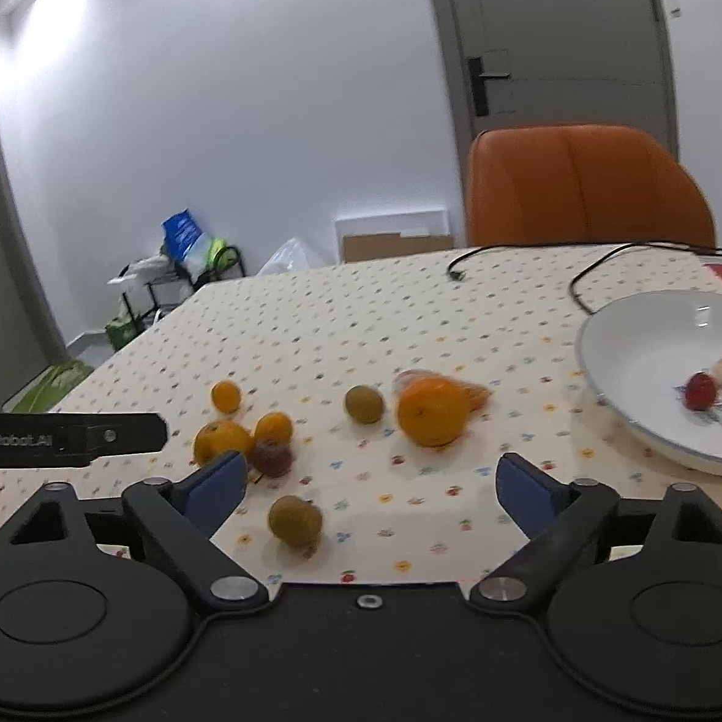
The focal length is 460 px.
**Question:** The orange at pixel 433,406: which way does the white plate at pixel 644,345 have to move to get there, right or left?
[A] right [B] left
**Answer:** B

**Question:** Does the orange at pixel 433,406 measure over 100 mm across?
[A] No [B] Yes
**Answer:** A

**Question:** The white plate at pixel 644,345 needs to end up where the red fruit at pixel 702,389 is; how far left/right, up/down and forward/back should it go by the camera's axes?
[A] 4 mm to the right, then 28 mm up, then 66 mm back [B] 4 mm to the right, then 28 mm down, then 66 mm back
**Answer:** B

